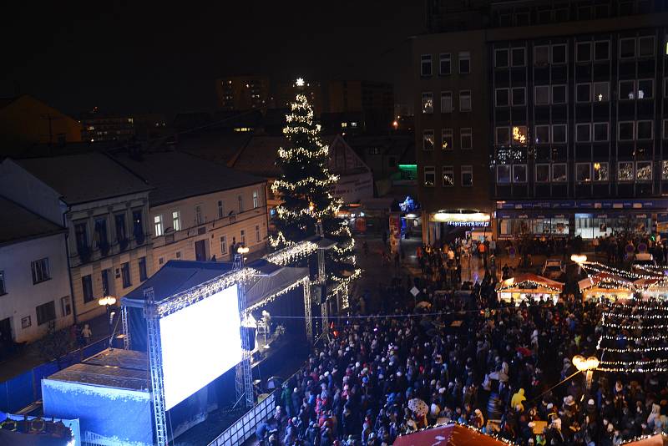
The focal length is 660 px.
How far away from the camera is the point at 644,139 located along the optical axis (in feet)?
127

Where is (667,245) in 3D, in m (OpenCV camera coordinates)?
(16.87, 1.16, 33.56)

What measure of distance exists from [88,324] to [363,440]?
1722 centimetres

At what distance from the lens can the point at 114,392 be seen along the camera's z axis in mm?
16438

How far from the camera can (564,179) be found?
40375mm

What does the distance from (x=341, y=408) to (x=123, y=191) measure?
1990cm

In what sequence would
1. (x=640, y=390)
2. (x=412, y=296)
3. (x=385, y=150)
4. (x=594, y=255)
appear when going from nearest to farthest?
(x=640, y=390)
(x=412, y=296)
(x=594, y=255)
(x=385, y=150)

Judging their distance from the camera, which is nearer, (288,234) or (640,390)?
(640,390)

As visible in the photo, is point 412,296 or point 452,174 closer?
point 412,296

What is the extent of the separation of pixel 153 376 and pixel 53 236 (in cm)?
1543

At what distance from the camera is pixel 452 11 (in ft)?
140

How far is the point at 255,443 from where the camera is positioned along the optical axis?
17.4 meters

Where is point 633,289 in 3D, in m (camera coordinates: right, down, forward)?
(10.57, 2.34, 23.42)

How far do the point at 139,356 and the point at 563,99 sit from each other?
30.7 m

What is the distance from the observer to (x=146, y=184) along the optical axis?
113 feet

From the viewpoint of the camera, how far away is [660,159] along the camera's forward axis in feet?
127

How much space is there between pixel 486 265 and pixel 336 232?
8.26 m

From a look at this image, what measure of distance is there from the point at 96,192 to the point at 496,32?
2477cm

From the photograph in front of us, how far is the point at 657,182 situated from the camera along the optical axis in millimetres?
38781

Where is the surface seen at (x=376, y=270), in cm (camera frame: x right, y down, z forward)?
(233, 261, 3672)

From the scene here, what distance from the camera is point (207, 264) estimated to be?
20.6m

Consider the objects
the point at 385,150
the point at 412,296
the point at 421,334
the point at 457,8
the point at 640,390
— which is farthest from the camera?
the point at 385,150

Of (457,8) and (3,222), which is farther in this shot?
(457,8)
